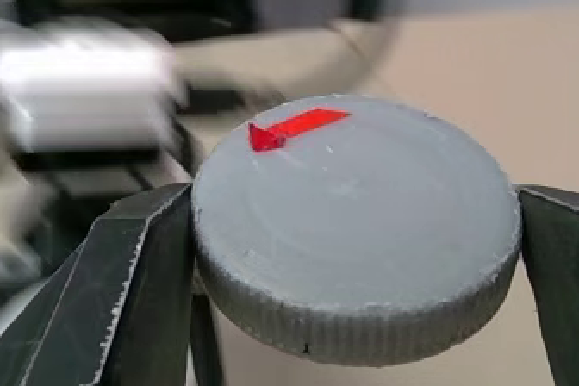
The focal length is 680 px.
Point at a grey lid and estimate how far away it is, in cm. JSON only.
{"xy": [361, 243], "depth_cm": 9.0}
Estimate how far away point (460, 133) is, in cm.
11.4
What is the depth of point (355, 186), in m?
0.101
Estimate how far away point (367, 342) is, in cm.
8.1
